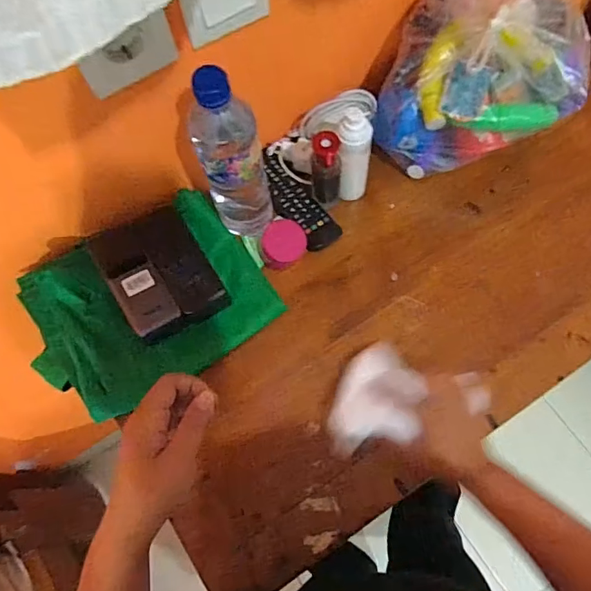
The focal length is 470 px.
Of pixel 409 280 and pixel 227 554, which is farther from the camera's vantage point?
pixel 409 280

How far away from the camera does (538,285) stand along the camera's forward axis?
1.863 ft

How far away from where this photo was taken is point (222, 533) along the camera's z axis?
1.594 feet

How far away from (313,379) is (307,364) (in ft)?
0.064

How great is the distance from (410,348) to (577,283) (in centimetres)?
22.8

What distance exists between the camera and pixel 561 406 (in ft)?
4.128

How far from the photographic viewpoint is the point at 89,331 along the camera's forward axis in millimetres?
533

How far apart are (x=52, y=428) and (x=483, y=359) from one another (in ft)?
2.938

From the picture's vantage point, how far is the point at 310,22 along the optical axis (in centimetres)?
73.6

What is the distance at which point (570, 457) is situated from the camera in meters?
1.188

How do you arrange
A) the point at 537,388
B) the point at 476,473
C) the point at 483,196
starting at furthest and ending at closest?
the point at 483,196
the point at 537,388
the point at 476,473

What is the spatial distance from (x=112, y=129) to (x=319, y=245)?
0.840 feet

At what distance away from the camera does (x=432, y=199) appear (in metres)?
0.620

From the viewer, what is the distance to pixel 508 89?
54.5 centimetres

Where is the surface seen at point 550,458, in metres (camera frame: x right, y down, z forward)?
(0.705, 0.455, 1.221)

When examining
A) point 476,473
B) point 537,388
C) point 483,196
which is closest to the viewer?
point 476,473

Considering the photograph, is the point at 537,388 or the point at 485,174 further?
the point at 485,174

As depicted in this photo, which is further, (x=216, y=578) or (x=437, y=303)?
(x=437, y=303)

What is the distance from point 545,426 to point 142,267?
3.833 ft

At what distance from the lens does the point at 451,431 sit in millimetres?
486

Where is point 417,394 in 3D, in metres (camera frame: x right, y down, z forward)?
(0.134, 0.111, 0.496)

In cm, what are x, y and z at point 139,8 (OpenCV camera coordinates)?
(-7.1, -13.1, 23.6)

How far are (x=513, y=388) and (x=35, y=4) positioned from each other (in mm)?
525
